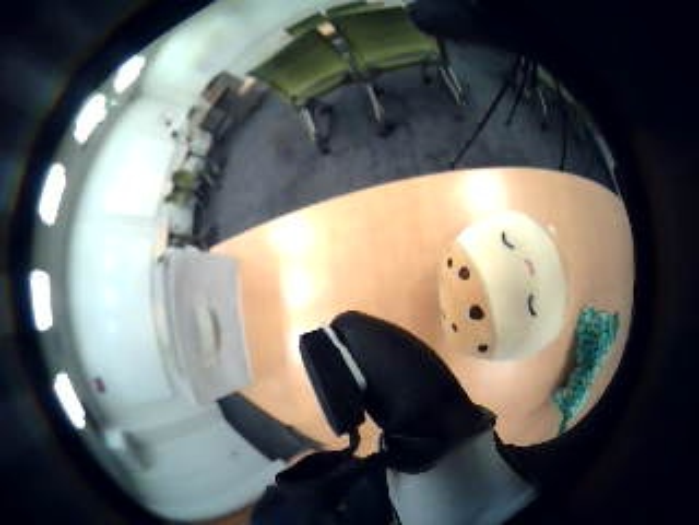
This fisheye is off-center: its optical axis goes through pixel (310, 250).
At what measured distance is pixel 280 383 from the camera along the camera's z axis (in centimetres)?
29.7

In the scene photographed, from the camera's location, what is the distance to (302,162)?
1321mm

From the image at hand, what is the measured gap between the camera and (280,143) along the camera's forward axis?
5.023ft

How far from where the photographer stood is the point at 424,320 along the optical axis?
0.582 feet

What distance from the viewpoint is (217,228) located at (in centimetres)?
205.2

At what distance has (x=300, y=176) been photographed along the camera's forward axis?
51.76 inches

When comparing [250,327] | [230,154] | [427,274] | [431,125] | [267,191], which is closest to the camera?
[427,274]

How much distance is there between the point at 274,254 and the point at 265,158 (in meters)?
1.70

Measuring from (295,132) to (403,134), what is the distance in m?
1.02

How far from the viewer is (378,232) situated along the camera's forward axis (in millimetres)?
220

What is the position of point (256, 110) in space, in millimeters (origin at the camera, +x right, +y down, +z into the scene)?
(-820, -2140, 2016)

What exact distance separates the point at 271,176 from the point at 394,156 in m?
1.10

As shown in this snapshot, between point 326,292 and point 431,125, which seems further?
point 431,125

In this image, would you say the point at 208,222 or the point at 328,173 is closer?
the point at 328,173

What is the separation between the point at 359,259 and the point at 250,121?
2.85m

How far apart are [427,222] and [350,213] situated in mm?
107

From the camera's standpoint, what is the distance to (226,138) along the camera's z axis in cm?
244.8

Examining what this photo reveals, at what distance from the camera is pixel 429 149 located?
0.76 metres

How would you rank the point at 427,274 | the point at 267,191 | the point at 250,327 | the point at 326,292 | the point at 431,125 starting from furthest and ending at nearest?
the point at 267,191 → the point at 431,125 → the point at 250,327 → the point at 326,292 → the point at 427,274

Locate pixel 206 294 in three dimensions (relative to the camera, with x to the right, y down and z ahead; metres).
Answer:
(-0.215, 0.089, 0.308)

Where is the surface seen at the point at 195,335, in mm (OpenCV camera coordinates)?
(-228, 168, 271)

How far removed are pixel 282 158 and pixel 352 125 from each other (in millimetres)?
710
